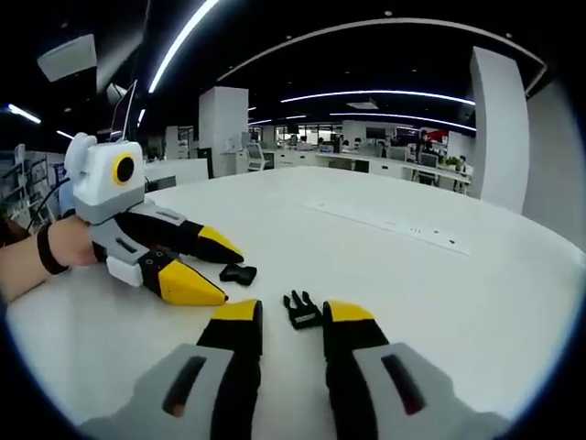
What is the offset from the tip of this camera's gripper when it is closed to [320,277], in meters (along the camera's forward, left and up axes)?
(0.033, -0.013, 0.005)

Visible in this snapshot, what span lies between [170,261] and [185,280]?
0.019m

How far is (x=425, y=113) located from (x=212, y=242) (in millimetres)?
5779

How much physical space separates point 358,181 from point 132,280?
1.999 ft

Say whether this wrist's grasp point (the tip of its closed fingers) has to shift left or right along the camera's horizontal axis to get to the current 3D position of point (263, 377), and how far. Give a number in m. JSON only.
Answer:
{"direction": "left", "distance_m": 0.027}

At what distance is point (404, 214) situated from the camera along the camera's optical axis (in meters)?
0.309

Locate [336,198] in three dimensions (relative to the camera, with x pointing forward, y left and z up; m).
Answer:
(0.393, -0.091, 0.042)

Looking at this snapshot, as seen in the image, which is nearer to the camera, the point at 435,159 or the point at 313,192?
the point at 313,192

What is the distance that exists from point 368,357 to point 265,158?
3.377 metres

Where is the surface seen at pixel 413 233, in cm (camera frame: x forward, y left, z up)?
(23.6, -17.2, -2.0)

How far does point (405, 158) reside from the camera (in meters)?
2.744

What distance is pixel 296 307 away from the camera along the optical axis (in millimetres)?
127

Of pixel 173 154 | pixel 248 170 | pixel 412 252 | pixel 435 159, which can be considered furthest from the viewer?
pixel 173 154

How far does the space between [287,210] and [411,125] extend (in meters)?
5.682

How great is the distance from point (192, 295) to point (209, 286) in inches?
0.57

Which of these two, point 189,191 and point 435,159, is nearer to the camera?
point 189,191

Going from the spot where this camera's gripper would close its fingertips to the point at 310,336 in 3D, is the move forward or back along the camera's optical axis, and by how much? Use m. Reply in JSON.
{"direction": "back", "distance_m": 0.024}

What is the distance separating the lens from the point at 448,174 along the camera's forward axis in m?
1.518

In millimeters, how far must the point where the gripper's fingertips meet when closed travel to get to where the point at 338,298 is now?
25

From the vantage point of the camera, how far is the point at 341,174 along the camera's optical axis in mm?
708

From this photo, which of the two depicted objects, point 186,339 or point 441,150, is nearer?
point 186,339

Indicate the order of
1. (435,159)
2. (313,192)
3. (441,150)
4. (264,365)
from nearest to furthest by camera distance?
1. (264,365)
2. (313,192)
3. (435,159)
4. (441,150)

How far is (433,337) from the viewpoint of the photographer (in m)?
0.086

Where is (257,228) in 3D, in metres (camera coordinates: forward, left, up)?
(0.252, 0.046, -0.013)

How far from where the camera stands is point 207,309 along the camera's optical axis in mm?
120

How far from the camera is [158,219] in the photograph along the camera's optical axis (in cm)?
15.4

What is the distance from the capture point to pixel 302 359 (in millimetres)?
88
